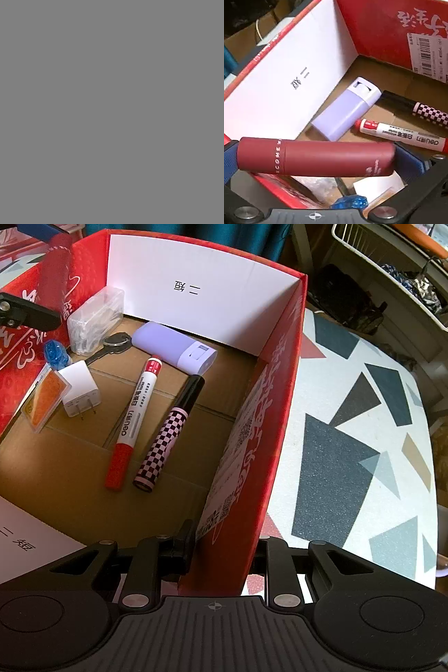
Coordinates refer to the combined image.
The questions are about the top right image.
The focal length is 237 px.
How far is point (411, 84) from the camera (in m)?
0.287
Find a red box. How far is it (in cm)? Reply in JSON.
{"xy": [440, 23], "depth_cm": 20.8}
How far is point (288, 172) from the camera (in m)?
0.128
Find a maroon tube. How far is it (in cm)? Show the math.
Location: (315, 157)
Edge pixels: (315, 176), (316, 140)
Size in the image = √((316 − 315)² + (176 − 140)²) = 36 px
Actual size ≈ 2.1 cm
Distance = focal length × actual size ÷ size in the image = 237 × 2.1 ÷ 36 = 13.8 cm
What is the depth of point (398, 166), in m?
0.122
